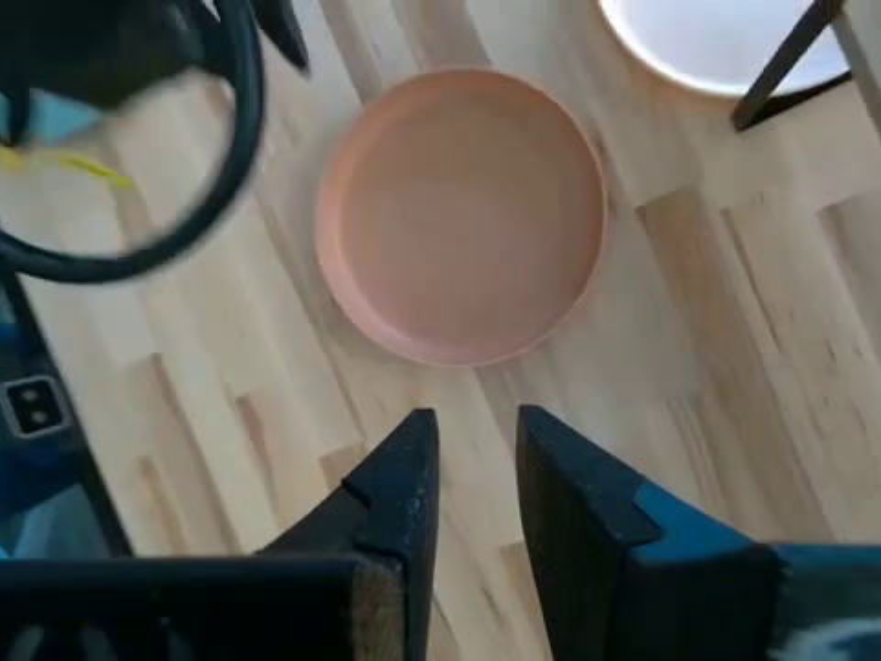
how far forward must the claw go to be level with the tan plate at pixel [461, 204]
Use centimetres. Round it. approximately 30 cm
